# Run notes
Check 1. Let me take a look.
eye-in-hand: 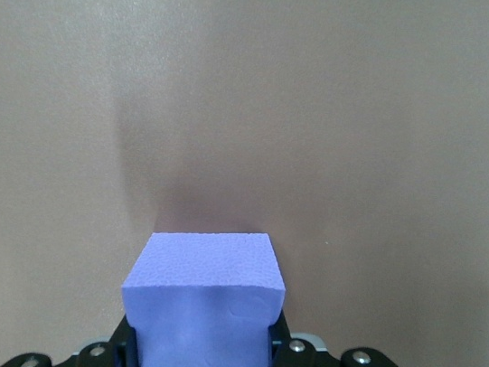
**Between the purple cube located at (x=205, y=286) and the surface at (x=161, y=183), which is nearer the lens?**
purple cube located at (x=205, y=286)

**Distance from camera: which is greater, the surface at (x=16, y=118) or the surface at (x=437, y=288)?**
surface at (x=437, y=288)

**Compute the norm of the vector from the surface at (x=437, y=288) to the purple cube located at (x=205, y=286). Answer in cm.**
14.4

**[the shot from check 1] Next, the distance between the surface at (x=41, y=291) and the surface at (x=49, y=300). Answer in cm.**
0.6

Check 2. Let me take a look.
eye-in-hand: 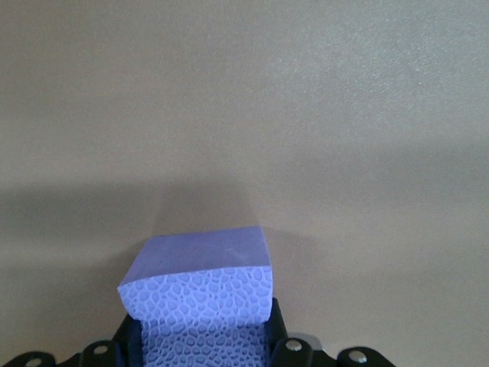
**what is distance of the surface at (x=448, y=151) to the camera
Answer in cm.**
18.6

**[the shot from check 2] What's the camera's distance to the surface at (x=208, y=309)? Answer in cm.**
13.1

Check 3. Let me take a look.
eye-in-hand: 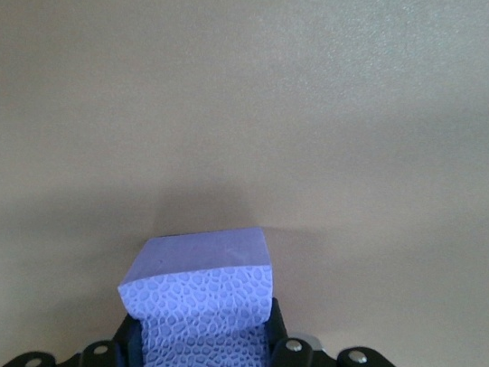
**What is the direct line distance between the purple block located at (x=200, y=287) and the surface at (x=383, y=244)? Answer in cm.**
11.1

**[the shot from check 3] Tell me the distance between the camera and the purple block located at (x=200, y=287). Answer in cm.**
13.0

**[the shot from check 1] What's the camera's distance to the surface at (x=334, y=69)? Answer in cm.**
17.3

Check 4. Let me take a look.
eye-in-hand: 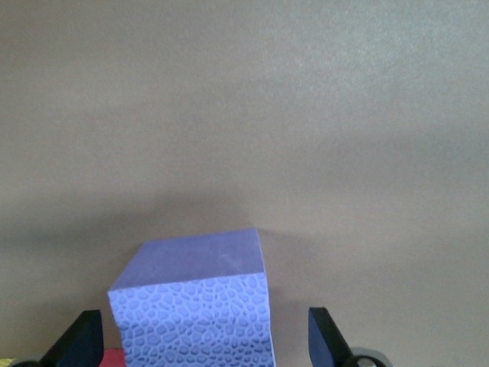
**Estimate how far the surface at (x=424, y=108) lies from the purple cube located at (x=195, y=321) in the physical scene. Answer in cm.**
15.1

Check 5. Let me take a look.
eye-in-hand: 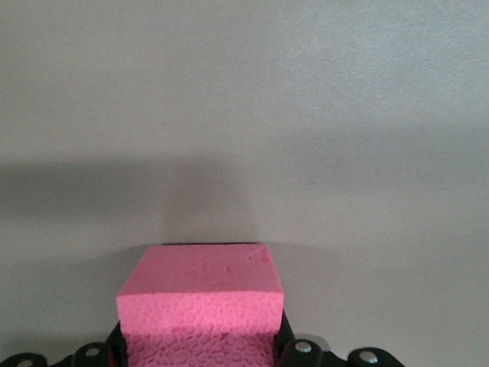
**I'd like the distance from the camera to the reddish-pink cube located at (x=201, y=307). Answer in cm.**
11.9

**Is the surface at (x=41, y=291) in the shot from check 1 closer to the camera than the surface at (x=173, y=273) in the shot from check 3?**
Nope.

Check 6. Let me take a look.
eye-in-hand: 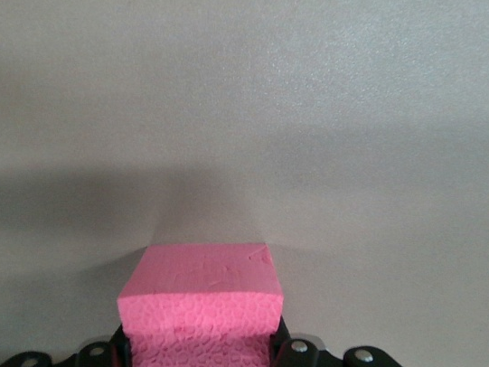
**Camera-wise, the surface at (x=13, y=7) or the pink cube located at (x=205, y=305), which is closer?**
pink cube located at (x=205, y=305)

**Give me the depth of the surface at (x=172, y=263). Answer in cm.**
15.0

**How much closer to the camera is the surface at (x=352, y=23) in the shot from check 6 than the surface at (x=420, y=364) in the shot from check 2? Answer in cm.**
3.5

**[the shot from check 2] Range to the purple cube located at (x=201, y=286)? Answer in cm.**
13.0

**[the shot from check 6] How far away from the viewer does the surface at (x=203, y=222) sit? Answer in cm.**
17.7

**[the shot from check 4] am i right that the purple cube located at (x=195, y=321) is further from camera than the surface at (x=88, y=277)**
Nope.

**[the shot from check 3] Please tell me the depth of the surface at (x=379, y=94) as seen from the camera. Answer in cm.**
17.9

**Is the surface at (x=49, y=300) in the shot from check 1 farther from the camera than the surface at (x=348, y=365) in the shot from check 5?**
Yep.

